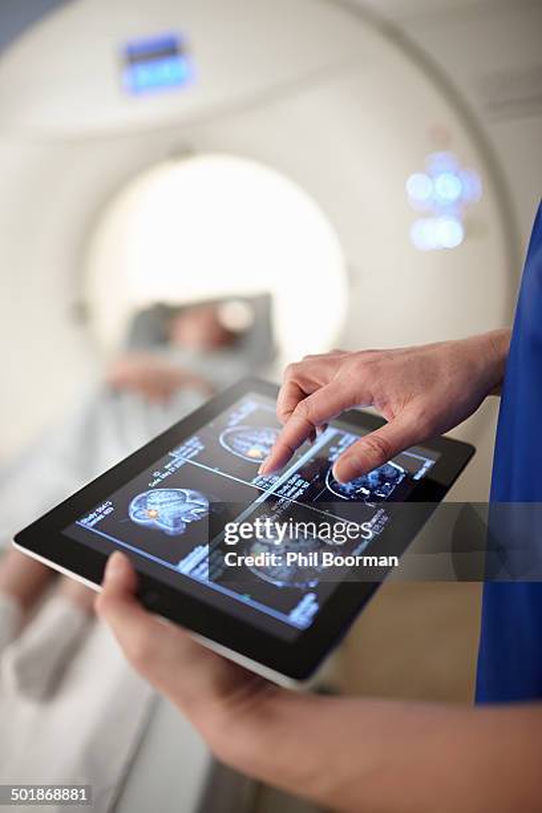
Question: the depth at the tablet seen at column 218, row 518?
Answer: about 22.8 inches

Question: What depth does the camera see the spot at column 368, row 391 at?
Answer: about 24.3 inches

Question: Range to the spot at column 311, row 579?
Answer: about 21.5 inches

Question: Using depth, how far is the spot at column 311, row 579 from the tablet seen at column 218, row 518?
Answer: about 2.7 inches

Question: What distance is the spot at column 187, row 626 from the camera at?
Answer: about 20.7 inches

Question: Tell me the distance from the viewpoint to the spot at column 433, row 492.
Answer: about 23.8 inches

